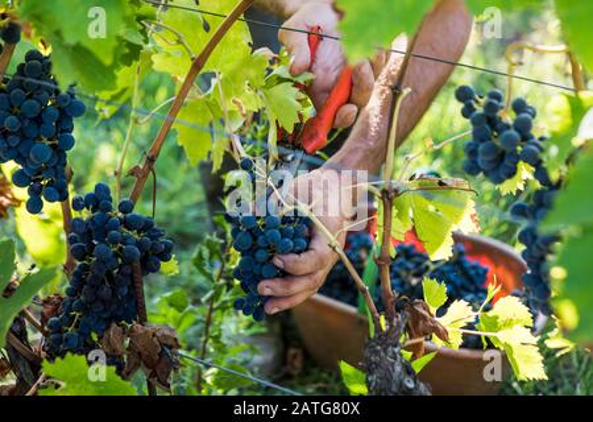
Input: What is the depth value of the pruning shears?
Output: 4.5 feet
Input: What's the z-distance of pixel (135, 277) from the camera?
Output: 4.0 feet
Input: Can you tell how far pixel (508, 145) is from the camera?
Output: 3.6 feet
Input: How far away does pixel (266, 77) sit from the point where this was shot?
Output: 4.4 feet
